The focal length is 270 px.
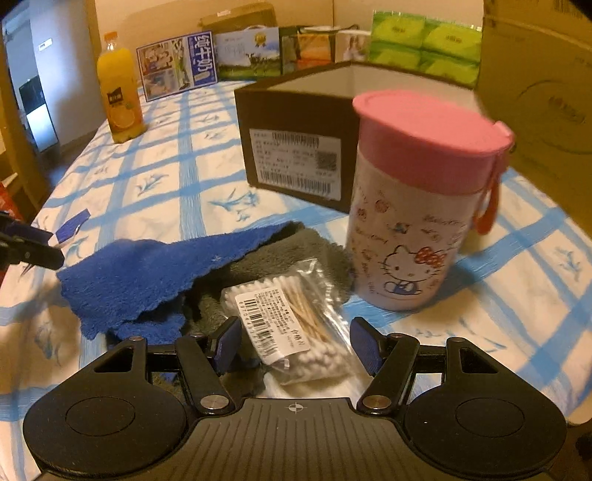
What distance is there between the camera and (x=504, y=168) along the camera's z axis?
0.408 feet

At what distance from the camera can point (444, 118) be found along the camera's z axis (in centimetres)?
12.3

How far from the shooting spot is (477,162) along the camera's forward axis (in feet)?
0.349

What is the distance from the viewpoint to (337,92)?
1.402ft

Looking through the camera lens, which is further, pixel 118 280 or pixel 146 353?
pixel 118 280

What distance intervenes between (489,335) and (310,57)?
2.787 feet

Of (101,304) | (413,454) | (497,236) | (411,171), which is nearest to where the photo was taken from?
(413,454)

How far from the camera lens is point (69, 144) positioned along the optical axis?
82.30 inches

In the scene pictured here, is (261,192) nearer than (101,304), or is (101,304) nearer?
(101,304)

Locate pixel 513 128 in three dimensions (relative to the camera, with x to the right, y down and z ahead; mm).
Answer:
(375, -220, 325)

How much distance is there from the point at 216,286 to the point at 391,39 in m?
0.620

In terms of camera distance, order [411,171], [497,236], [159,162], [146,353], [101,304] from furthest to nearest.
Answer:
[159,162] → [497,236] → [101,304] → [411,171] → [146,353]

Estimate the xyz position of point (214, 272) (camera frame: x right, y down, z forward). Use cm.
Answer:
(-5.7, 1.1, 18.8)

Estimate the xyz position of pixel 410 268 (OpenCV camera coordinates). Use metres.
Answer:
(0.073, 0.008, 0.165)

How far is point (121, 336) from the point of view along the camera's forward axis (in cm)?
15.2

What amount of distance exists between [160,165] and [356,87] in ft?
1.298

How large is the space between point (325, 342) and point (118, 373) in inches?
4.60

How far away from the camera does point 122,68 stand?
1.326 feet

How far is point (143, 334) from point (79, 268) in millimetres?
74

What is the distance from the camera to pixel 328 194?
27.0 cm

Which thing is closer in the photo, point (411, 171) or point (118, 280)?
point (411, 171)

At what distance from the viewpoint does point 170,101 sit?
0.730 m

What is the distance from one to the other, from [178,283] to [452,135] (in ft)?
0.610
